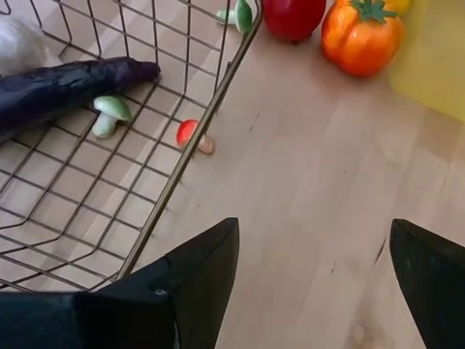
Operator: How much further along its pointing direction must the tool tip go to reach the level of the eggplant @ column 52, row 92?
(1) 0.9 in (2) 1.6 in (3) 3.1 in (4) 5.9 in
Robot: (4) 5.9 in
